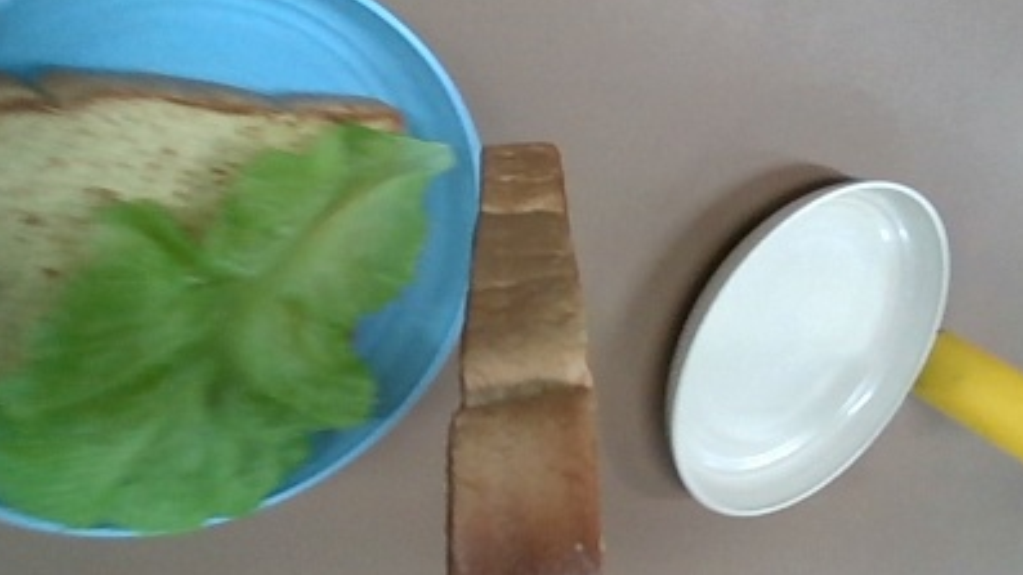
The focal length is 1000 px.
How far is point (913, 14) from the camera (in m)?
0.50
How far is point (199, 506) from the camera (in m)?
0.35
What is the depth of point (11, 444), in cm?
29.3
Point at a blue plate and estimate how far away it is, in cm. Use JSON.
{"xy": [228, 14], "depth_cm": 30.1}
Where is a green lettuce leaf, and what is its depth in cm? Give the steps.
Pixel: (181, 375)
Endpoints: (85, 527), (367, 130)
Size in the image = √((367 − 85)² + (527 − 130)²) = 487 px
Actual size ≈ 15.9 cm
Depth = focal length × actual size ÷ size in the image = 1000 × 15.9 ÷ 487 = 32.6 cm
